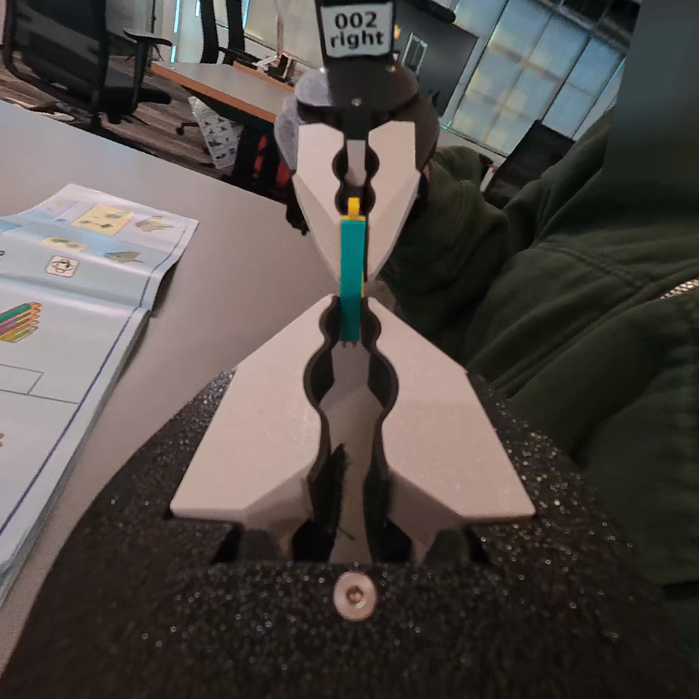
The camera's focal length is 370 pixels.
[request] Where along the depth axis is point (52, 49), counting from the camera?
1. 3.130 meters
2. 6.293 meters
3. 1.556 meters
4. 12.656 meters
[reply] 3
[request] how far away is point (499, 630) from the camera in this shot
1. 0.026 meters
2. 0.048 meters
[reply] 2
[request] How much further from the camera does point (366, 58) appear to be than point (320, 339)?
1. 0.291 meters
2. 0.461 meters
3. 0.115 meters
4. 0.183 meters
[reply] 3
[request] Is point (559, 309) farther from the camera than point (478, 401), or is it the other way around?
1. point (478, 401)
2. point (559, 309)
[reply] 2
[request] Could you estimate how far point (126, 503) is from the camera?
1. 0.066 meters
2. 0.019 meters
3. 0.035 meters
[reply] 1
